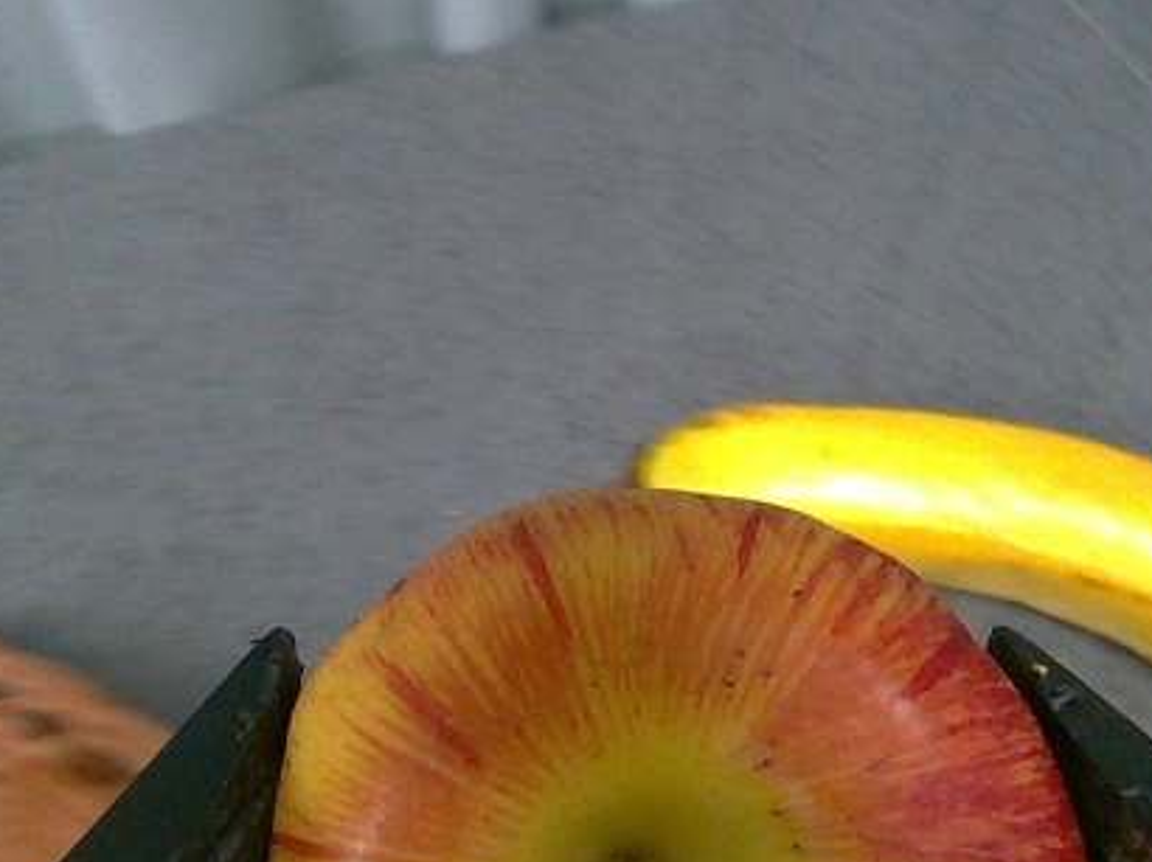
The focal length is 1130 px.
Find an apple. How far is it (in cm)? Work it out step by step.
Position in the image: (667, 784)
Edges: (285, 780), (1060, 780)
Apparent span = 1060 - 285 = 775 px
Physical span ≈ 5.4 cm
Depth = focal length × physical span / apparent span = 1130 × 5.4 / 775 = 7.9 cm
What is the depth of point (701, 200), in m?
0.349
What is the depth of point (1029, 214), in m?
0.339
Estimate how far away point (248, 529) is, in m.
0.287
